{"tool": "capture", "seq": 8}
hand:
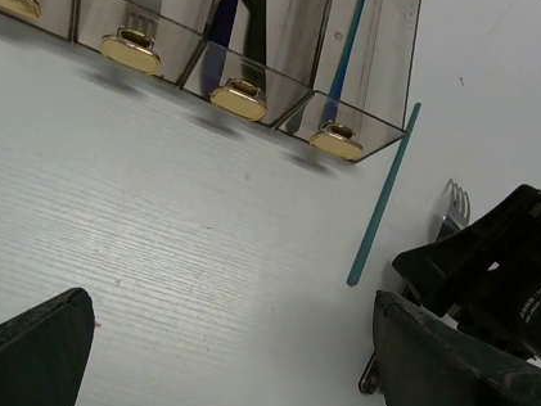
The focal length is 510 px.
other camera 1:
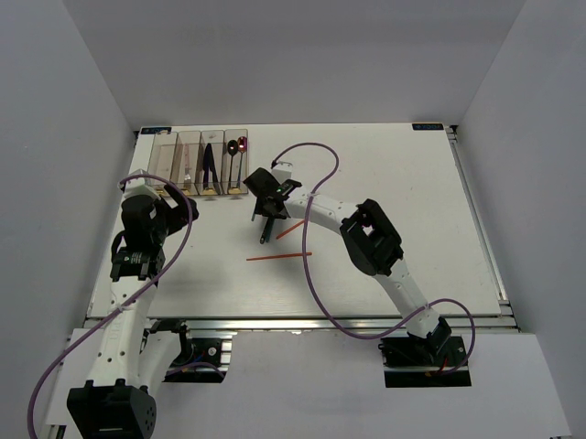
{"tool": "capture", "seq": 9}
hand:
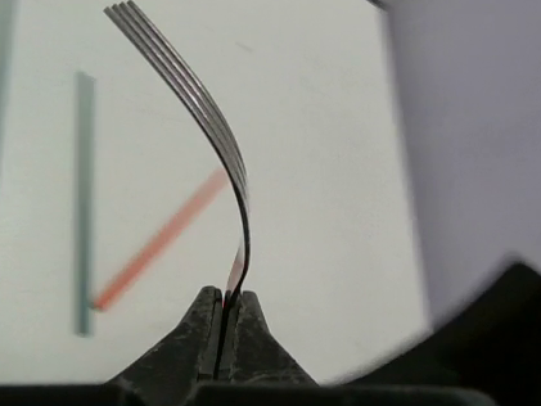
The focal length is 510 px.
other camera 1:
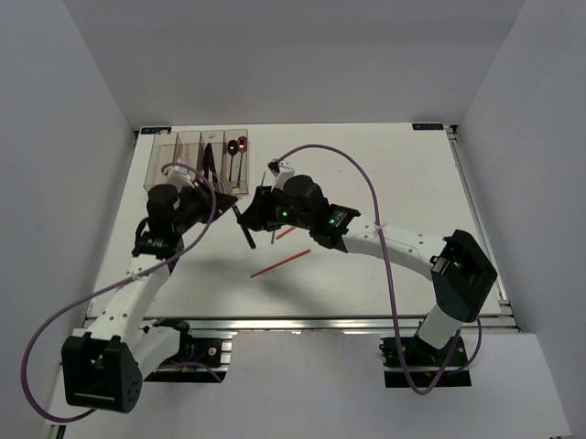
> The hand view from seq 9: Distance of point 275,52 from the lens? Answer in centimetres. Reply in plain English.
The range from the camera to point 275,52 is 58.3 centimetres.
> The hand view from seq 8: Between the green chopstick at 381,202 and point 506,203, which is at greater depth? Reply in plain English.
Of the green chopstick at 381,202 and point 506,203, the one farther from the camera is the green chopstick at 381,202.
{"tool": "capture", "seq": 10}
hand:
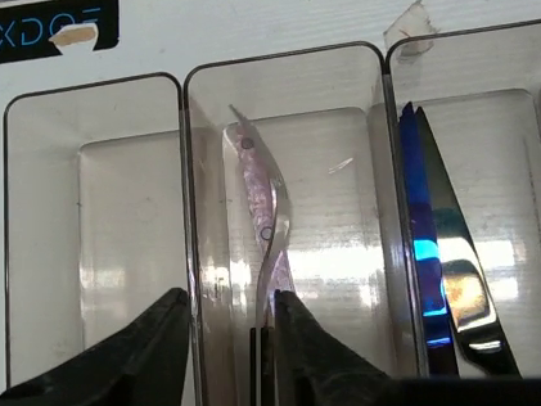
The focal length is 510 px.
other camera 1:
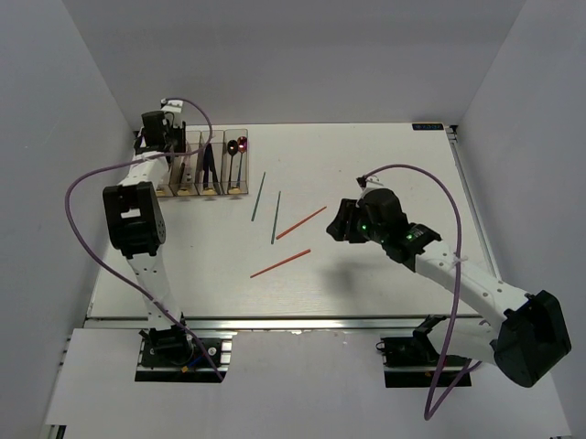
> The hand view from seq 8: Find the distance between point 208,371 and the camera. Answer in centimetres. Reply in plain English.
The distance from the camera to point 208,371 is 33.3 centimetres.
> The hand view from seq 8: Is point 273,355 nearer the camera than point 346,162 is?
Yes.
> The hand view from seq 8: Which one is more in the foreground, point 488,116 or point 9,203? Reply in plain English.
Between point 488,116 and point 9,203, the lens is nearest to point 9,203.
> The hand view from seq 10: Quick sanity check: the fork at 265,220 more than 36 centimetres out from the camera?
No.
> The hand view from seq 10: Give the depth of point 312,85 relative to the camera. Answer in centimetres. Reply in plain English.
In camera coordinates, point 312,85 has a depth of 22.7 centimetres.
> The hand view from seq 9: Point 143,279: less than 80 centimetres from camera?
Yes.
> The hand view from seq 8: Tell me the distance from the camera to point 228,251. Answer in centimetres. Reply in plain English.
The image puts point 228,251 at a depth of 36.2 centimetres.
